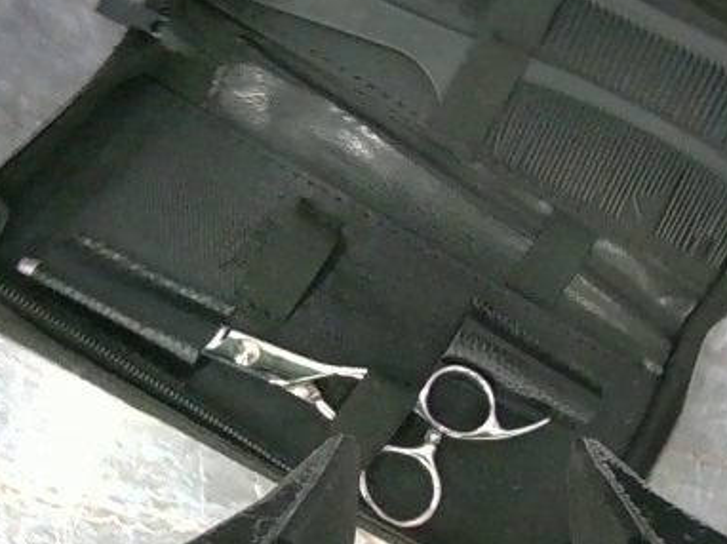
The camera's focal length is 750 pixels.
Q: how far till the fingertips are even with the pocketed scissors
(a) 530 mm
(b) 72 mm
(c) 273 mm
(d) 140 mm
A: b
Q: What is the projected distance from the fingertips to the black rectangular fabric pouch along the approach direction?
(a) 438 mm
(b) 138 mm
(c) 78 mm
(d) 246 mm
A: b
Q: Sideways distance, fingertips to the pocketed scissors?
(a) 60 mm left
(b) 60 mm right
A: a
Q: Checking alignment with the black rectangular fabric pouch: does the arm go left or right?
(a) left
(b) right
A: a
